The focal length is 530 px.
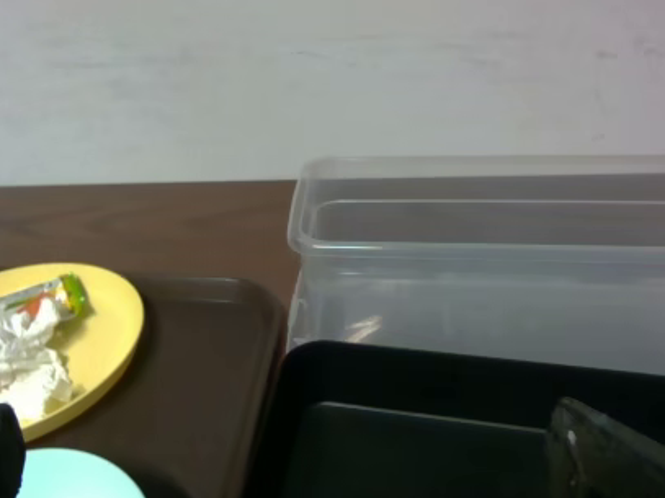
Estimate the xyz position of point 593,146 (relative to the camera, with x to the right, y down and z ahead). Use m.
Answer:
(0.281, -0.111, 0.609)

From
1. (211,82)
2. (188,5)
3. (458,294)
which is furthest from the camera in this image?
(211,82)

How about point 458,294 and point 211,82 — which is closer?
point 458,294

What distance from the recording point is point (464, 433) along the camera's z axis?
11.96 inches

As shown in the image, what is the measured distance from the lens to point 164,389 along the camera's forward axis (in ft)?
1.069

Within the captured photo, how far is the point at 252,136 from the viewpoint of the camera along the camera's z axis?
591mm

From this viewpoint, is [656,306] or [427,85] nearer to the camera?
[656,306]

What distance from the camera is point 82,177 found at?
0.609m

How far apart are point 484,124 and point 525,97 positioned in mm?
47

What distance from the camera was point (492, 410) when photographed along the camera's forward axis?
0.308m

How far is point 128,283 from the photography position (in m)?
0.387

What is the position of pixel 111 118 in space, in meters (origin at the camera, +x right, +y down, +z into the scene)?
(-0.249, -0.148, 0.576)

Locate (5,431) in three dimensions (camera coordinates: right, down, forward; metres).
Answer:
(-0.057, 0.032, 0.086)

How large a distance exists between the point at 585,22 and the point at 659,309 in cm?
30.3

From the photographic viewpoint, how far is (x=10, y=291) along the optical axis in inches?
15.40

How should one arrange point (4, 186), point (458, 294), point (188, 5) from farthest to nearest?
point (4, 186), point (188, 5), point (458, 294)

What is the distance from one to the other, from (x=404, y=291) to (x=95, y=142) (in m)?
0.412

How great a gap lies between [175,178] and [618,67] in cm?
48.4

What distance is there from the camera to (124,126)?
22.90 inches

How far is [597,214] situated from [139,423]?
34.2 centimetres

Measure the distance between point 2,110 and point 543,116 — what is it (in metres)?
0.599

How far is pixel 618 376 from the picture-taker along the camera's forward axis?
11.39 inches

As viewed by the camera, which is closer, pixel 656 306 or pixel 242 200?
pixel 656 306
